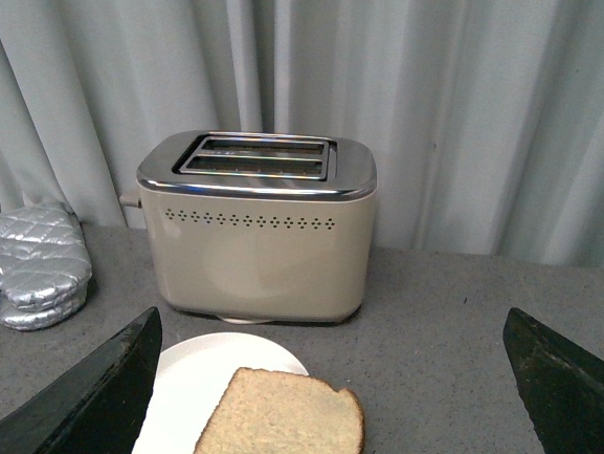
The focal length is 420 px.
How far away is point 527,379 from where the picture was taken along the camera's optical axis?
91mm

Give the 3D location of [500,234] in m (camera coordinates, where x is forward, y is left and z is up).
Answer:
(0.617, -0.292, -0.011)

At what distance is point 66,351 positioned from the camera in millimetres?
452

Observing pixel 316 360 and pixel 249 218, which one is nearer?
pixel 249 218

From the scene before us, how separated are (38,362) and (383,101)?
0.510m

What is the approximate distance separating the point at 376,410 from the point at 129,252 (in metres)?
0.415

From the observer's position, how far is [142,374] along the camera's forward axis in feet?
0.284

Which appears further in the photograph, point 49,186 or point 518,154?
point 49,186

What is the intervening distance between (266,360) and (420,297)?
221 mm

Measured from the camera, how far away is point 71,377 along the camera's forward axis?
0.072m

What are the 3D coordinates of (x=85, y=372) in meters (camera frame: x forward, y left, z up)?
(0.073, 0.039, -0.026)

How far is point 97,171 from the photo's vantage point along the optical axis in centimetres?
62.5

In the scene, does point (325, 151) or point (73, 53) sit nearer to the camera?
point (325, 151)

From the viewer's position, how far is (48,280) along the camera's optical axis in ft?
1.582

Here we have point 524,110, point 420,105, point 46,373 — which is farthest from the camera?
point 420,105

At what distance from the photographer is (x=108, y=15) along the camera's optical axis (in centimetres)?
53.0

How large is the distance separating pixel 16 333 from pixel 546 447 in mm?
551

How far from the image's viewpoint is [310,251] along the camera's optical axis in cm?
42.5

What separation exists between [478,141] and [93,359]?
1.862 feet

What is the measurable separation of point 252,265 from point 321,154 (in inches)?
5.73

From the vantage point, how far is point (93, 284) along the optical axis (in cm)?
55.0

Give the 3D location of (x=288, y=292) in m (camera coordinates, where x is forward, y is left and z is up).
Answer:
(0.456, 0.015, -0.071)

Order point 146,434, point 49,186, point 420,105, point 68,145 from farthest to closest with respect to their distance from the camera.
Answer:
1. point 49,186
2. point 68,145
3. point 420,105
4. point 146,434
